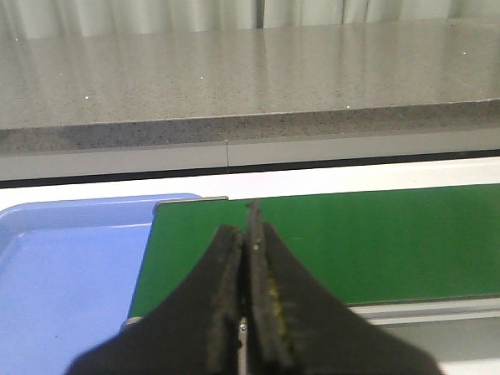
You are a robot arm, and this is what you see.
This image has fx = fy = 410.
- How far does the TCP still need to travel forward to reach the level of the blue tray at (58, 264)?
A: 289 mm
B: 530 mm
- A: 289 mm
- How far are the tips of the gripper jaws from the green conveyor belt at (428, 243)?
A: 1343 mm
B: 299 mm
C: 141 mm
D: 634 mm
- B: 299 mm
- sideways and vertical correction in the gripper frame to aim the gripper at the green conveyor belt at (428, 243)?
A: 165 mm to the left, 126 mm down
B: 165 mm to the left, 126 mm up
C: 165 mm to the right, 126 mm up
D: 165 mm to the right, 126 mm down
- D: 165 mm to the right, 126 mm down
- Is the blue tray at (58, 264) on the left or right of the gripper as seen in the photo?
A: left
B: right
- A: left
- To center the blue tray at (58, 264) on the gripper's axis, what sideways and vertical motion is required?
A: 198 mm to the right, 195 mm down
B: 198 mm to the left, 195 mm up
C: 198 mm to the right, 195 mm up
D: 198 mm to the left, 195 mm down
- D: 198 mm to the left, 195 mm down
